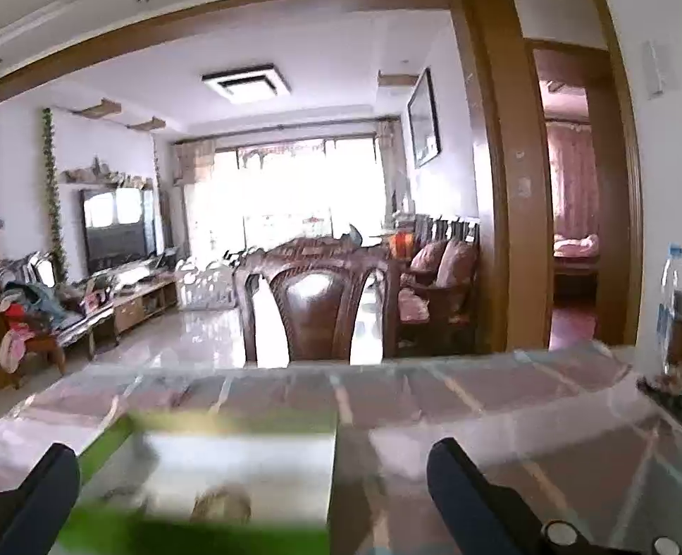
Next: the surface at (x=105, y=247) or the surface at (x=444, y=3), which is closer to the camera?
Answer: the surface at (x=444, y=3)
The wooden chair @ (x=319, y=309) or the surface at (x=290, y=61): which one is nearer the camera?
Answer: the wooden chair @ (x=319, y=309)
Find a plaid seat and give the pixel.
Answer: I don't see the plaid seat anywhere in the frame.
